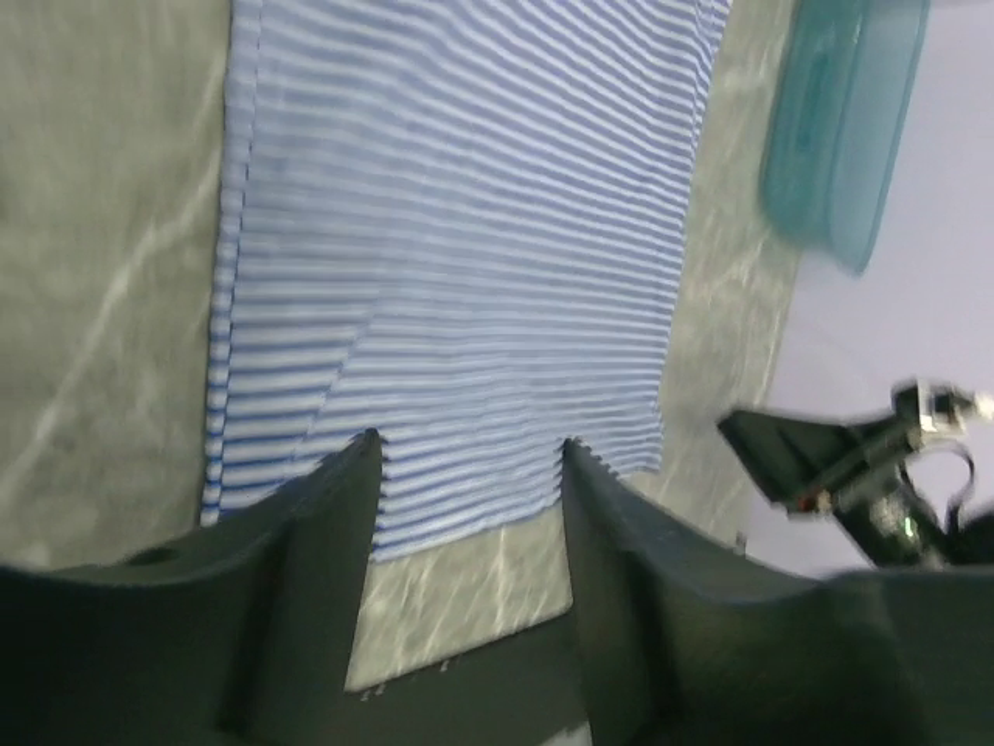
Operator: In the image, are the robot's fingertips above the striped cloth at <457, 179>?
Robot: No.
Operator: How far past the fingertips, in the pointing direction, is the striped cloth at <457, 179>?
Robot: The striped cloth at <457, 179> is 0.201m ahead.
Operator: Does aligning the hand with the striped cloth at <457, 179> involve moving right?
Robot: no
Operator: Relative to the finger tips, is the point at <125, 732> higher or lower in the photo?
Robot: The point at <125, 732> is lower in the photo.
